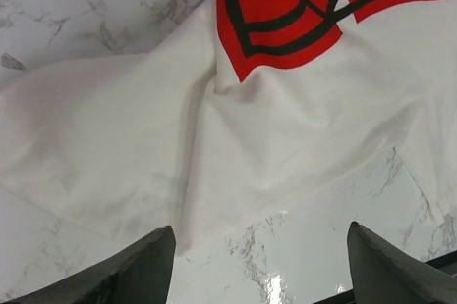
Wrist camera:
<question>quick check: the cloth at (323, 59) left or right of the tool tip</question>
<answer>right</answer>
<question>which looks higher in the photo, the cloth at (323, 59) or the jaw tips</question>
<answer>the cloth at (323, 59)</answer>
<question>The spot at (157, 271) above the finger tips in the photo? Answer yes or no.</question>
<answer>no</answer>
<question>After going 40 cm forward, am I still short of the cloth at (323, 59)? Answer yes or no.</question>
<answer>no</answer>
